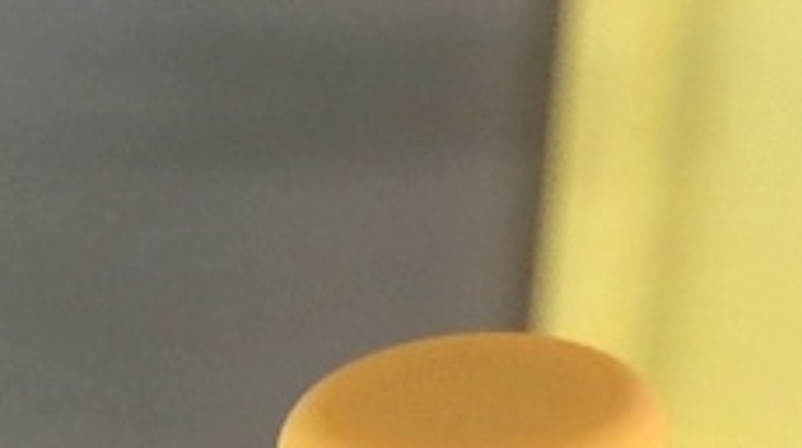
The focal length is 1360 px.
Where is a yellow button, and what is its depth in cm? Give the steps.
Location: (460, 442)
Edge pixels: (281, 444), (667, 444)
Size in the image = 667 - 281 = 386 px
Actual size: about 3.9 cm
Depth = focal length * actual size / size in the image = 1360 * 3.9 / 386 = 13.7 cm
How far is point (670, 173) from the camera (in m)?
0.355
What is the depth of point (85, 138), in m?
0.375
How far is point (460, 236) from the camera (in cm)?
37.2
